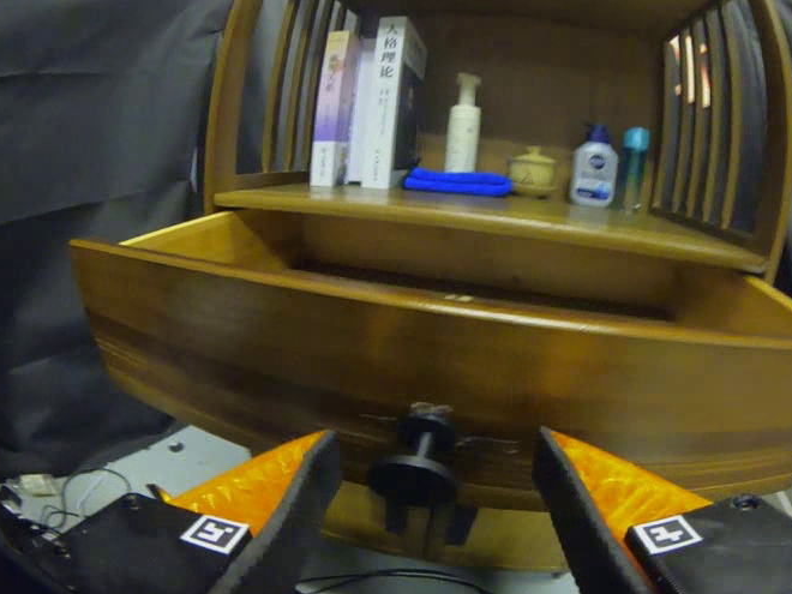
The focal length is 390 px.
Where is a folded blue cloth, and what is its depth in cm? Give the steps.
Position in the image: (456, 183)
Edges: (405, 178), (511, 187)
Size in the image = √((511 - 405)² + (187 - 178)²) = 106 px
Real size ≈ 13.4 cm
Distance from the camera = focal length · real size / size in the image = 390 · 13.4 / 106 = 49.3 cm
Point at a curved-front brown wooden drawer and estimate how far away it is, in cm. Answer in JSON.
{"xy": [484, 365], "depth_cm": 13.9}
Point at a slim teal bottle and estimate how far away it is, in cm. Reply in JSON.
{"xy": [636, 166], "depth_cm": 49.6}
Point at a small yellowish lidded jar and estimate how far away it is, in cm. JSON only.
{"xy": [534, 172], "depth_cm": 52.2}
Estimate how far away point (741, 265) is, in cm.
27.0
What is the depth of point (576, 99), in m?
0.555
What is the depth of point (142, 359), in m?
0.181
